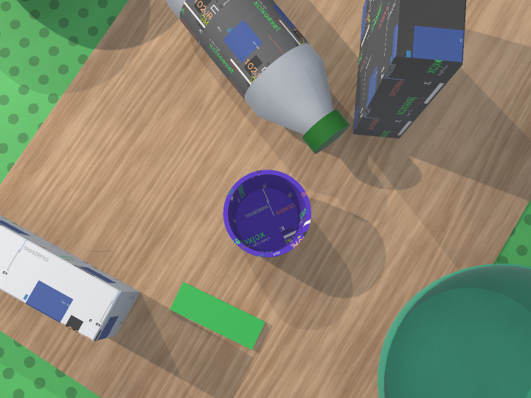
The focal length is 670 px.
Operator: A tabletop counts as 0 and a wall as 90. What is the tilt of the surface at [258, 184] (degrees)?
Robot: roughly 83°
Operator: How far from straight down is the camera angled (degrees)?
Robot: roughly 8°
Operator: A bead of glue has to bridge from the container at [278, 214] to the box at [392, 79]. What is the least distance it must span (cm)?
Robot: roughly 6 cm
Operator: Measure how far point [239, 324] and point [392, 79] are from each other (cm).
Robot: roughly 20 cm
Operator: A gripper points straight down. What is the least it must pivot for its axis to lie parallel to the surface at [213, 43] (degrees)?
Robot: roughly 32°
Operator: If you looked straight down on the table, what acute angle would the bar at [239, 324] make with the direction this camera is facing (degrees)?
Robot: roughly 64°
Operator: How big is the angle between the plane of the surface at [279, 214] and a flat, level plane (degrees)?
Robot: roughly 0°
